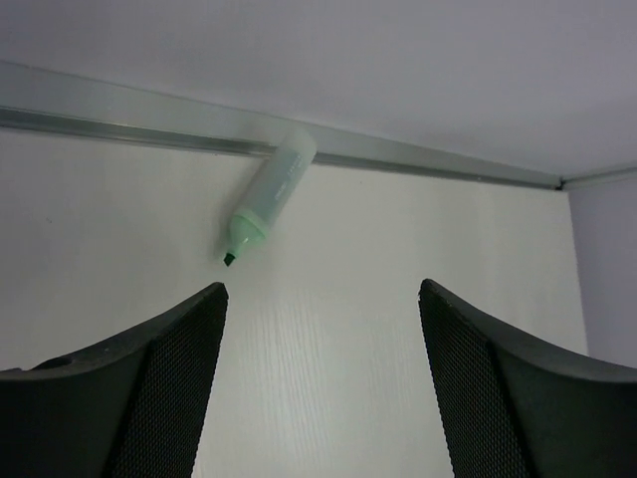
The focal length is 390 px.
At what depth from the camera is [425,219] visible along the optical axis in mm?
371

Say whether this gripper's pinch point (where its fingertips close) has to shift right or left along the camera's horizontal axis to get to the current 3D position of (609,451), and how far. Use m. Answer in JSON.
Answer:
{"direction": "right", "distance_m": 0.041}

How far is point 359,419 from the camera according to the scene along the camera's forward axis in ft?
0.922

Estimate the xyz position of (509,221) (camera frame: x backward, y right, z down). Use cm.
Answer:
(-52.2, 24.8, -2.6)

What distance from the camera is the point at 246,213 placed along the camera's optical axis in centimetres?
21.7

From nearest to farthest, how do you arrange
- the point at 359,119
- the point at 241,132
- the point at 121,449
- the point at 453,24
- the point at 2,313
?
the point at 121,449, the point at 2,313, the point at 453,24, the point at 241,132, the point at 359,119

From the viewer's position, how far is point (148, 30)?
0.511 ft

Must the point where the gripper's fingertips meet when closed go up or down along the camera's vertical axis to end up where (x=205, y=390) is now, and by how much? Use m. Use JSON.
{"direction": "down", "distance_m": 0.029}

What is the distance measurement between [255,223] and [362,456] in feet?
0.618

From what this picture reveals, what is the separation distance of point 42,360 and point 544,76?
316 mm

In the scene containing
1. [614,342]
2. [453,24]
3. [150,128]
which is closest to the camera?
[453,24]

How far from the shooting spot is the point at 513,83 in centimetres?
25.7

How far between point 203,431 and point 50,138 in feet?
0.511

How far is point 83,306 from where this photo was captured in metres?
0.167

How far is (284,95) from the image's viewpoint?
0.777 feet

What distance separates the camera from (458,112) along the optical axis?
30.9cm

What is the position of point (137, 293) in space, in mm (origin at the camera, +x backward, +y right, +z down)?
(-184, -88, 25)

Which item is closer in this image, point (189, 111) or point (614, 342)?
point (189, 111)

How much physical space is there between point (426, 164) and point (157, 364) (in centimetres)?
36.5

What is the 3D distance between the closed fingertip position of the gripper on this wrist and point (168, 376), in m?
0.067

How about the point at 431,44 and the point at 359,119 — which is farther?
the point at 359,119

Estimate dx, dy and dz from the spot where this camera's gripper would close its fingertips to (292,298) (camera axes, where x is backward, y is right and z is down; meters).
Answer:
(-0.099, -0.019, 0.018)

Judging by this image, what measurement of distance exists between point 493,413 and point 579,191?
888 mm

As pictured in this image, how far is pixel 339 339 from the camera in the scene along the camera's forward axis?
0.902 ft

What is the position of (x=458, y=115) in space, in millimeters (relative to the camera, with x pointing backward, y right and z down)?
(-315, 109, -102)

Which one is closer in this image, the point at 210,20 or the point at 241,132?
the point at 210,20

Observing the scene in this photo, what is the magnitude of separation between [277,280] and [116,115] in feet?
0.408
